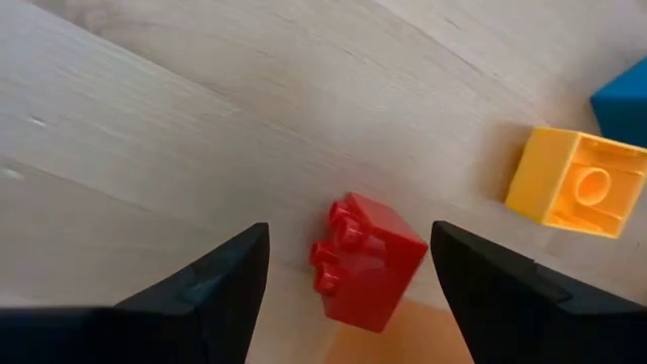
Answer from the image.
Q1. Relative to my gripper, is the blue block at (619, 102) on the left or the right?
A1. right

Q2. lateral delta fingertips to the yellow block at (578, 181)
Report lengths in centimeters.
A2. right: 7.3 centimeters

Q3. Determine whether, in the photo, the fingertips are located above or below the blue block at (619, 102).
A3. below

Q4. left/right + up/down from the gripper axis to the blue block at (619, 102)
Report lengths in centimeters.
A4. right: 9.3 centimeters and up: 4.2 centimeters

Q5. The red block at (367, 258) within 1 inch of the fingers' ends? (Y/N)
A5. Y

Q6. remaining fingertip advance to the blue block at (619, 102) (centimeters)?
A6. 2.2 centimeters

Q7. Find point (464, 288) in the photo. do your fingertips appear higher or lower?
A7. higher

